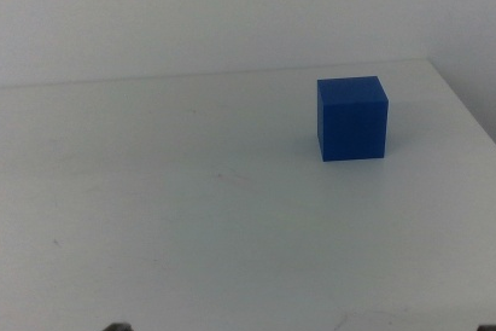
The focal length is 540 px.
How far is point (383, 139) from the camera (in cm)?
43.9
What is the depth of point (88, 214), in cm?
40.7
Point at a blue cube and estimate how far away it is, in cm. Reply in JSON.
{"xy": [352, 102], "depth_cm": 42.1}
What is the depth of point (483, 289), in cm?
31.9
